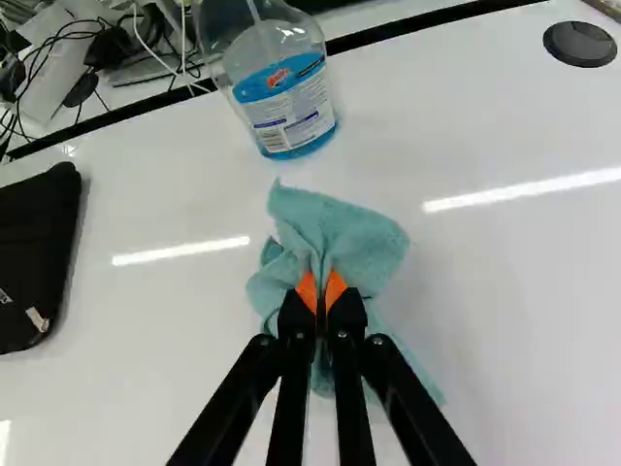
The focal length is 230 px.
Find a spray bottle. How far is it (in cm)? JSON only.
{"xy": [290, 112], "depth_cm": 24.4}
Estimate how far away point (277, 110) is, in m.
0.238
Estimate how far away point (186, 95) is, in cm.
39.2
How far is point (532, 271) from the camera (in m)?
0.223
